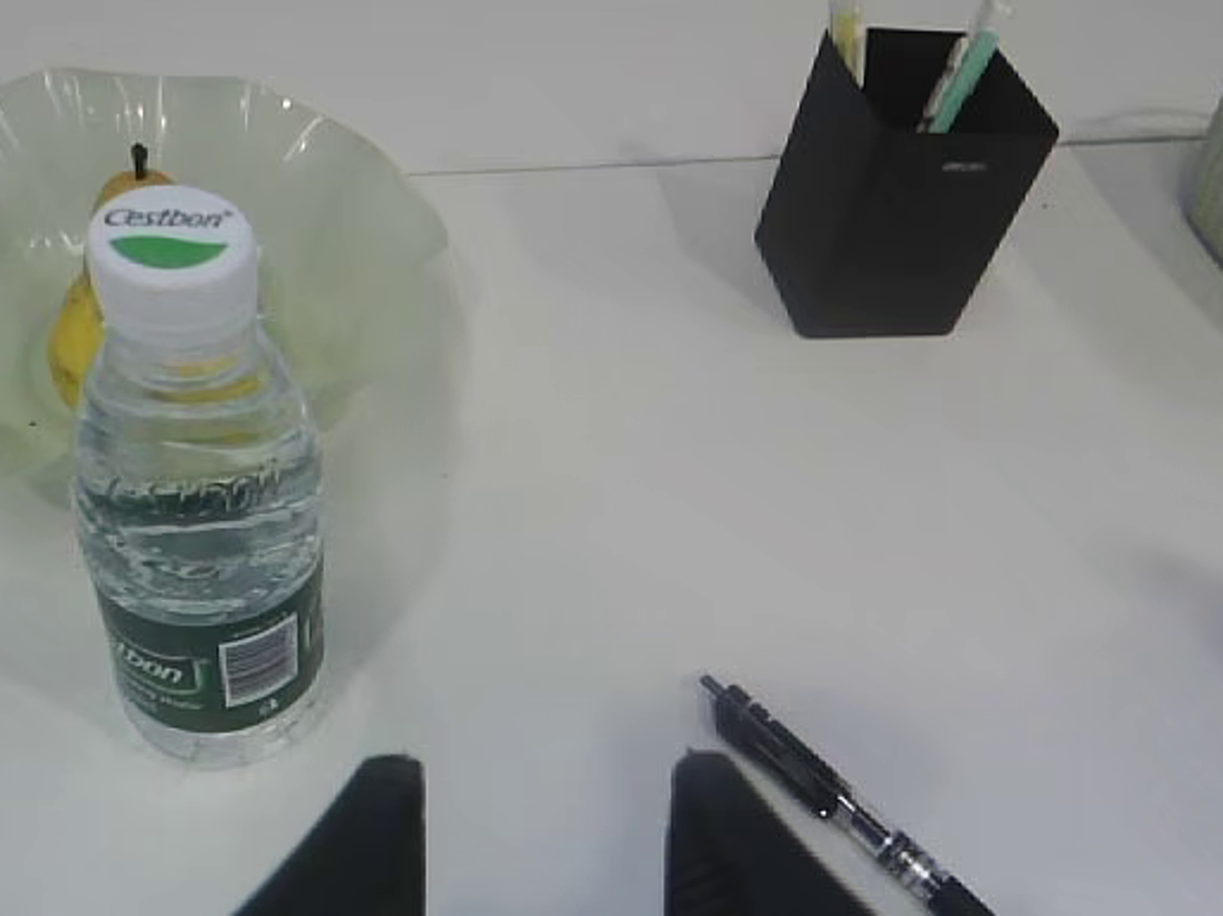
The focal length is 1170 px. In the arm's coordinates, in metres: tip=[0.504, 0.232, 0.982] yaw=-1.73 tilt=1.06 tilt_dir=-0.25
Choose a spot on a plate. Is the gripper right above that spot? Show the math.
Plate: pixel (358, 203)
Going straight down, the gripper lands: below the image
Offset right in the image ≈ -0.043 m
Offset up in the image ≈ 0.338 m
Image right, in the arm's axes = (cos(yaw), sin(yaw)) = (cos(-1.73), sin(-1.73)) = (-0.159, -0.987)
Image up, in the arm's axes = (-sin(yaw), cos(yaw)) = (0.987, -0.159)
Move = offset right * image right + offset up * image up = -0.043 * (-0.159, -0.987) + 0.338 * (0.987, -0.159) = (0.340, -0.011) m
Goal = tip + move = (0.504, 0.232) + (0.340, -0.011) = (0.844, 0.221) m
Distance to move = sqrt(0.340^2 + (-0.011)^2) = 0.340 m
Lined up (within 0.02 m)? 0.340 >= 0.02, so no
